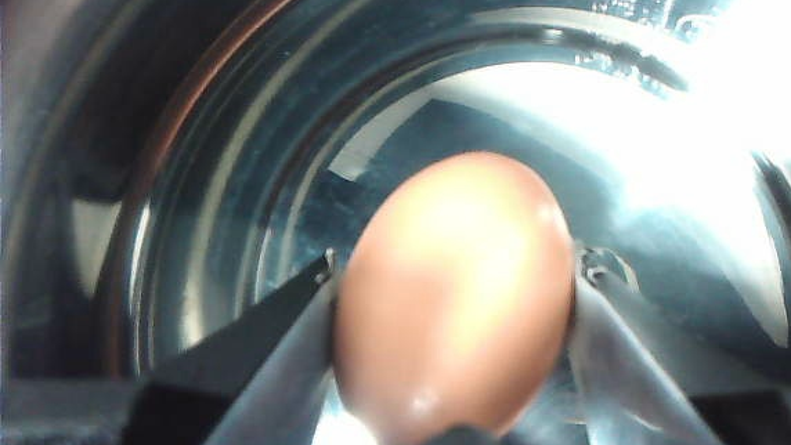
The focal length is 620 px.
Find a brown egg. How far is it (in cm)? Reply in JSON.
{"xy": [452, 314], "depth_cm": 10.2}
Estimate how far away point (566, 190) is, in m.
0.156
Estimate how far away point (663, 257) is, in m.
0.153
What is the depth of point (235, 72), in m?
0.145
